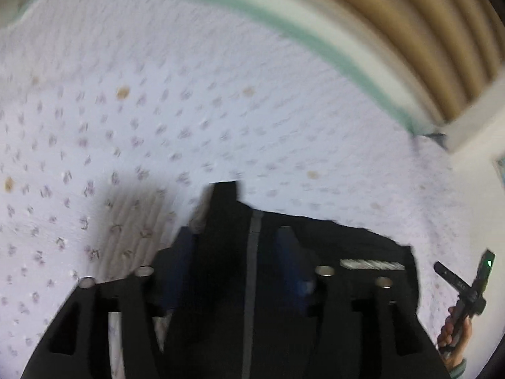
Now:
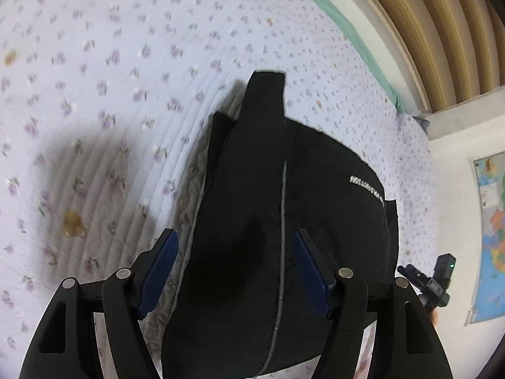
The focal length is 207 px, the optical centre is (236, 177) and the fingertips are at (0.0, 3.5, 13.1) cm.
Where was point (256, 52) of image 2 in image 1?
[234, 138]
